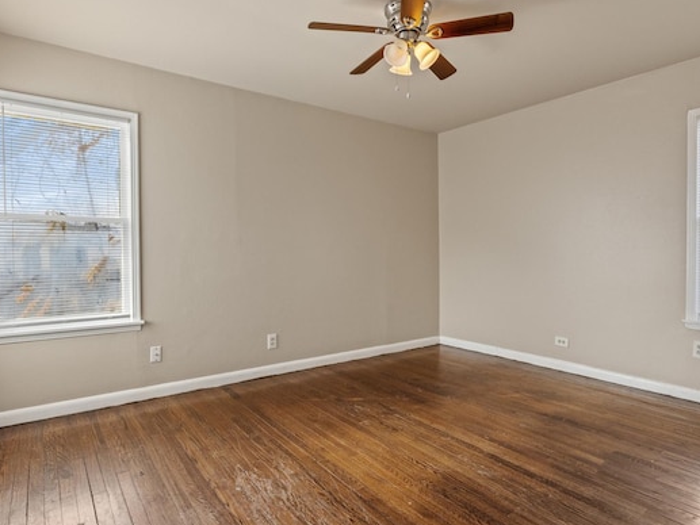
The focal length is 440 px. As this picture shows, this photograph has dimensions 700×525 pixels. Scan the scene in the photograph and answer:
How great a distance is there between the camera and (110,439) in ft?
9.09

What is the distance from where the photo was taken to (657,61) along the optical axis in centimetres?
327

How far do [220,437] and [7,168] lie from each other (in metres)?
2.25

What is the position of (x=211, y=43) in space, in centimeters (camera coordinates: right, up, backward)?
(-95, 150, -304)

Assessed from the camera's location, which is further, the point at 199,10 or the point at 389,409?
the point at 389,409

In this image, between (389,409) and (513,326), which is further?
(513,326)

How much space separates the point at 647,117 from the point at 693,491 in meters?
2.77

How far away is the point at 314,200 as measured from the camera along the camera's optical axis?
435 cm

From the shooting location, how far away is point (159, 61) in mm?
3336

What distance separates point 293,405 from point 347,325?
1.38 m

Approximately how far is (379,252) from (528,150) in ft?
6.00

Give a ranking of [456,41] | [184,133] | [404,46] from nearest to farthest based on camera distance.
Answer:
[404,46] → [456,41] → [184,133]

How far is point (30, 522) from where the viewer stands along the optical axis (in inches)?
76.9

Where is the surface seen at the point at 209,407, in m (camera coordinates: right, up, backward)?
(-1.04, -1.08, -3.29)

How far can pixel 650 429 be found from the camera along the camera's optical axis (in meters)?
2.80

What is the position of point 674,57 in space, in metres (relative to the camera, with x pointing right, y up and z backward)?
(2.40, 1.52, -3.20)

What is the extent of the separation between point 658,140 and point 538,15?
1.63 m

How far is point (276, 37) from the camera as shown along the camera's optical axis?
2.93 meters

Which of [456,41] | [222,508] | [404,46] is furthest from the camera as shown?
[456,41]

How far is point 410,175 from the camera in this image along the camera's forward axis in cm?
506

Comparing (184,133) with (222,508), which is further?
(184,133)

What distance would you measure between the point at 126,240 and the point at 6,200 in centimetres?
76

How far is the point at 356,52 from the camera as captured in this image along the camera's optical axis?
312 cm
